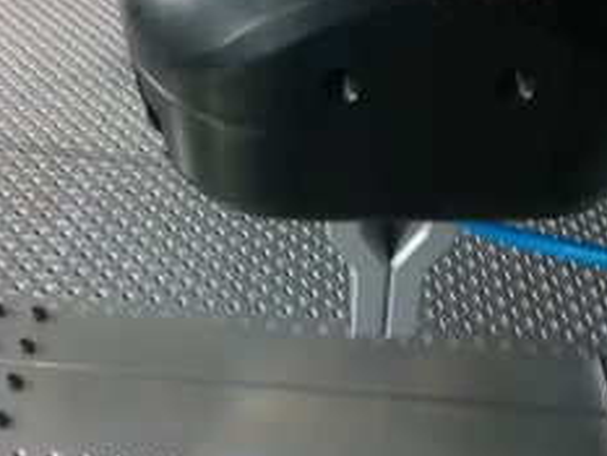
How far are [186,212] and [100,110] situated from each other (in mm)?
165

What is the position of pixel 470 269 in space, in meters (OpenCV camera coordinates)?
(0.139, 0.035, 0.653)

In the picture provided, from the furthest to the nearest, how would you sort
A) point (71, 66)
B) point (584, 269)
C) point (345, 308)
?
point (71, 66)
point (584, 269)
point (345, 308)

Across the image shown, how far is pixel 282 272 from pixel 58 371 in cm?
18.6

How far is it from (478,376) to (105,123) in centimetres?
41.7

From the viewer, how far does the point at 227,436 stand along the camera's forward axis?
0.516 metres

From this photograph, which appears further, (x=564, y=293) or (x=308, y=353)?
(x=564, y=293)

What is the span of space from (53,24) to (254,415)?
53.7cm

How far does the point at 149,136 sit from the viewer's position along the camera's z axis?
74.5 centimetres

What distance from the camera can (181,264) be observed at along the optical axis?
0.628 m

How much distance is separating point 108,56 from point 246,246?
0.309 meters

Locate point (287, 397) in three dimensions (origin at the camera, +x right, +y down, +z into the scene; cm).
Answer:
(-1.1, 11.8, 54.4)

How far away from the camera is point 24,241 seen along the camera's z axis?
0.633 meters

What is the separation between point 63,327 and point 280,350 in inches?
6.15

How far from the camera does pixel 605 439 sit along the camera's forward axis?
540 mm

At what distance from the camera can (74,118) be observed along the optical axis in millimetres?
754

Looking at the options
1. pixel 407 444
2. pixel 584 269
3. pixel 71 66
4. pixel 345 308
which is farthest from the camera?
pixel 71 66

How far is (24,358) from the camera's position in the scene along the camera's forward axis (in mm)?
549

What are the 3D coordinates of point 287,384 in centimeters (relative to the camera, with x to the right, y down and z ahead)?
(-1.1, 11.0, 55.1)

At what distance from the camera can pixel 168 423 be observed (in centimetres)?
52.0

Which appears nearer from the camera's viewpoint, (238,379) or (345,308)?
(238,379)

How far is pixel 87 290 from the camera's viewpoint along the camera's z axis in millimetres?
600

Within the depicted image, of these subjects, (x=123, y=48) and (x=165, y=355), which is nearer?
(x=165, y=355)
